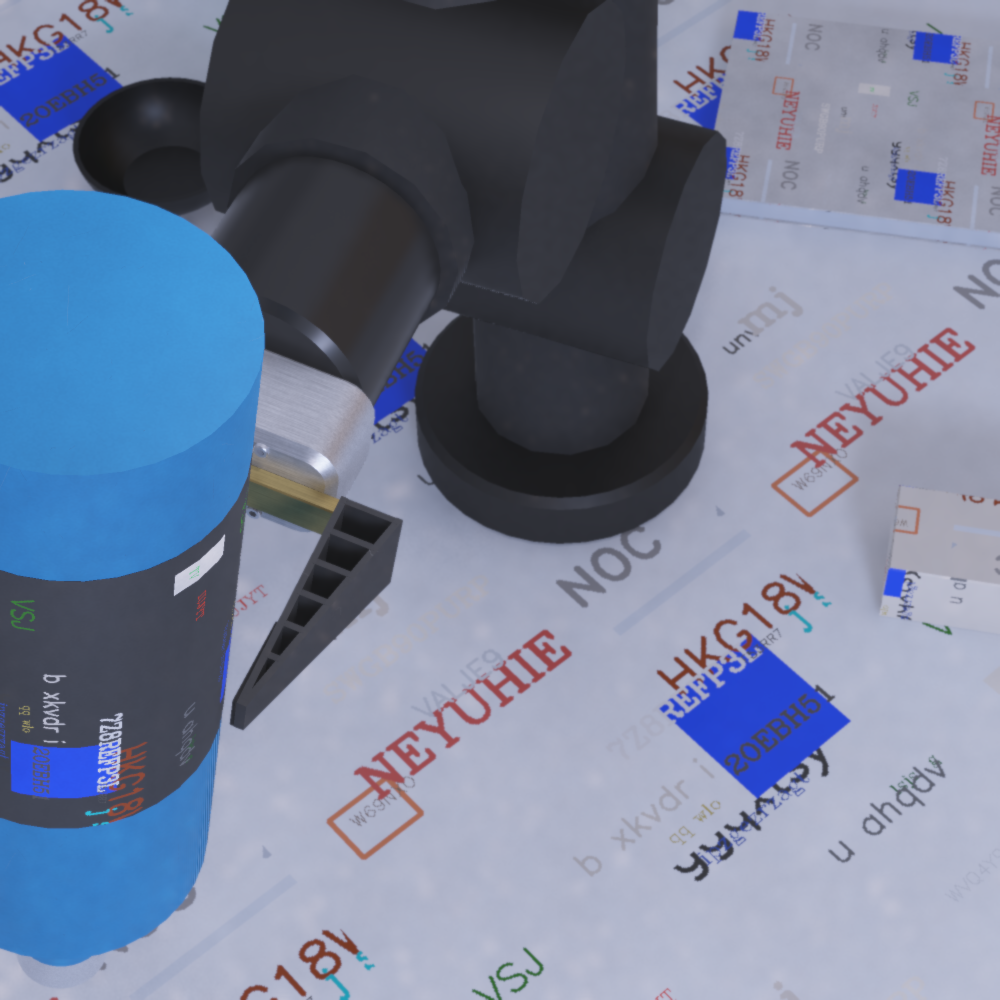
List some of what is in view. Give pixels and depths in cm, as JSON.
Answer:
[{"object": "bowl", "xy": [146, 144], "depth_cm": 128.7}]

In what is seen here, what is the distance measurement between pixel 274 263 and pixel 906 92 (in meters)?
0.648

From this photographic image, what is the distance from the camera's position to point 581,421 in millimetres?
1098

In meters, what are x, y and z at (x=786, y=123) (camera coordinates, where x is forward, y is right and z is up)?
(1.277, 0.155, 0.203)

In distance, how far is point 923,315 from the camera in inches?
47.68

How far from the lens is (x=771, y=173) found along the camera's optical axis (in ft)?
4.116

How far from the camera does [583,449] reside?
1.116 m

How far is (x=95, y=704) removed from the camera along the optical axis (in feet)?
1.949

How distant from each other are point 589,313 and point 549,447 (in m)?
0.121

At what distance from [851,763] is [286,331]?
0.431 m

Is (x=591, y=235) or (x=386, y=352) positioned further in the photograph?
(x=591, y=235)

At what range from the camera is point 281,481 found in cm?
71.7

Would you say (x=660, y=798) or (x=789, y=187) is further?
(x=789, y=187)

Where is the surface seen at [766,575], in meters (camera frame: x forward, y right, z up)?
(1.115, 0.126, -0.036)

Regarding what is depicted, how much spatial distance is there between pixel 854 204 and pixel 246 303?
733 mm

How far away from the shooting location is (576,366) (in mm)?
1066

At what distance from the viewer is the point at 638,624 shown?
1.099 metres

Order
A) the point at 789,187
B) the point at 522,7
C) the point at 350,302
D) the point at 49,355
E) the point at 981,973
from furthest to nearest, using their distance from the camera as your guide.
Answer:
the point at 789,187, the point at 981,973, the point at 522,7, the point at 350,302, the point at 49,355
